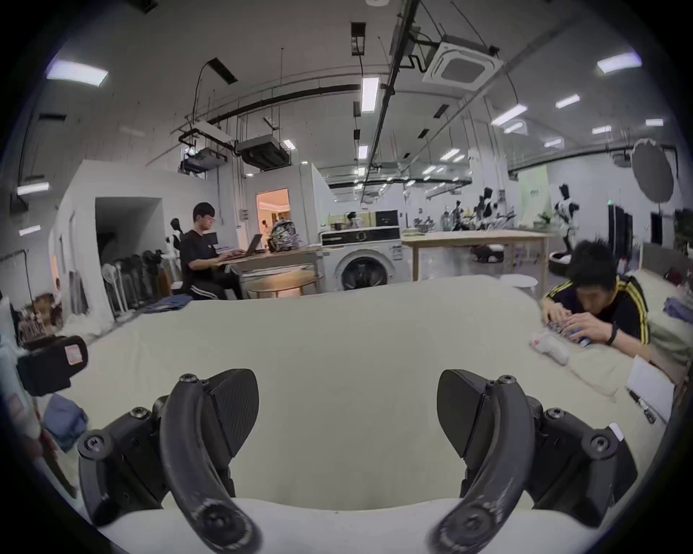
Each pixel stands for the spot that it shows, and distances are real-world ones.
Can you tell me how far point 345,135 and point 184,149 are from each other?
607.6 cm

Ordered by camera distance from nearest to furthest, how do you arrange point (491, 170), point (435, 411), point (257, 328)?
point (435, 411)
point (257, 328)
point (491, 170)

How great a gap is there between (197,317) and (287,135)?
8.347 meters

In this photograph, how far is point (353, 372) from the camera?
0.424 metres

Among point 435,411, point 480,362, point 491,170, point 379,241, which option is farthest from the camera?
point 491,170

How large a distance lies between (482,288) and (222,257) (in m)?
1.962

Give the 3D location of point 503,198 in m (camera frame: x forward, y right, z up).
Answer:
(4.829, 4.857, 2.414)

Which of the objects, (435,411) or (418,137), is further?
(418,137)

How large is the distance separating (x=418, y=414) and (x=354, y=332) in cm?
33.6

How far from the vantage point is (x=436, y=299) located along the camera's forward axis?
2.487 ft

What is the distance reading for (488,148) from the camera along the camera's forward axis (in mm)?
4587

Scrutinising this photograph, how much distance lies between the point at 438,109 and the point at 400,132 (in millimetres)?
2231

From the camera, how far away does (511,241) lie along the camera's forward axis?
1.402m

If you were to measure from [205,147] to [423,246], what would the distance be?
5979 mm

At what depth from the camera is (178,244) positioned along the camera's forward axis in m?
2.928

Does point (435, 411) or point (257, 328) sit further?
point (257, 328)

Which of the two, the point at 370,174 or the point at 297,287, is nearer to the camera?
the point at 297,287

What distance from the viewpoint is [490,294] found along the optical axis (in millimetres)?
722

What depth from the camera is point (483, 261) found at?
352.6cm

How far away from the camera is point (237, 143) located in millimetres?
4558

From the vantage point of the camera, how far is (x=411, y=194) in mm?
7624

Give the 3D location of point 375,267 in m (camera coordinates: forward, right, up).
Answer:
(1.548, 0.218, 0.075)

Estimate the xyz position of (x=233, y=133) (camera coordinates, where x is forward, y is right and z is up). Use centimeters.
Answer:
(450.7, -336.1, 427.2)
